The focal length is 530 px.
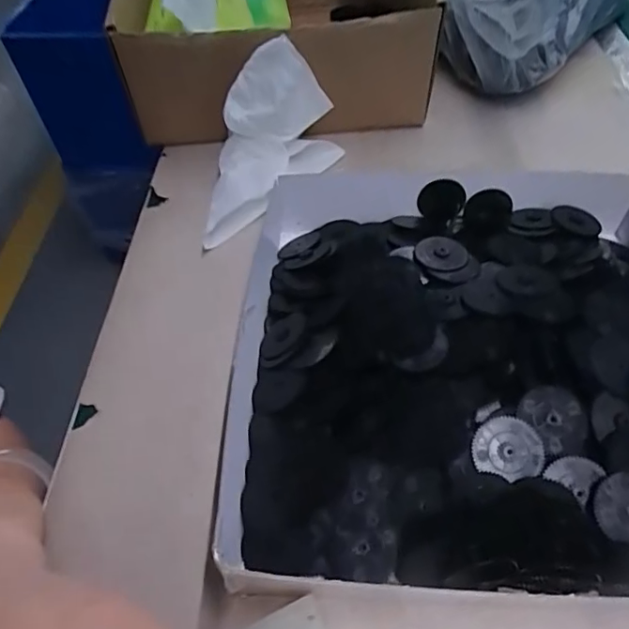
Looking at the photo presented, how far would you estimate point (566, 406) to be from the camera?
21.2 cm

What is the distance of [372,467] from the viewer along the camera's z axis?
0.21 m

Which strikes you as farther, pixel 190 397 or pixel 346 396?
pixel 190 397

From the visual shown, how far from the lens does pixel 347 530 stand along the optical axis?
0.20 metres

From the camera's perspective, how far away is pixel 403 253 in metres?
0.27

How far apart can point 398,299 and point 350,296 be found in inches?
0.90

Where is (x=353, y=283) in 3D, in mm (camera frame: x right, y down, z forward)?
(19, -16, 263)

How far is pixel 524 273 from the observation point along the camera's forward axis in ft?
0.84

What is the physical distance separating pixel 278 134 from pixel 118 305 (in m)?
0.15

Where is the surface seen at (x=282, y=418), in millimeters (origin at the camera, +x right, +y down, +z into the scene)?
(-14, 44, 223)

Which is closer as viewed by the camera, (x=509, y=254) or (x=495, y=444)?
(x=495, y=444)

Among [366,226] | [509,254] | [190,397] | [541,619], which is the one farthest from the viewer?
[190,397]

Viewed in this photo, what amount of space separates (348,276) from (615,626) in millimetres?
177

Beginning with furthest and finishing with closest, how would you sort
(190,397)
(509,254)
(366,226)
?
(190,397) → (366,226) → (509,254)

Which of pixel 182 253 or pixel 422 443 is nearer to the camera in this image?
pixel 422 443

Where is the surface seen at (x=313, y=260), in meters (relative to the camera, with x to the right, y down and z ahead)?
(-0.001, -0.029, 0.285)

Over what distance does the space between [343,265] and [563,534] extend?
0.507 feet

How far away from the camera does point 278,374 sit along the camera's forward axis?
0.24m

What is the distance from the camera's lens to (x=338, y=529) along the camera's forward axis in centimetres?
20.3

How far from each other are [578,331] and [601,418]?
3.9 cm

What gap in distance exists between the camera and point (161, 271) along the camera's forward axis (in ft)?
1.10

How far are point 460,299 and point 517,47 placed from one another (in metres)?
0.21

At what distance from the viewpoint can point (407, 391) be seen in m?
0.22
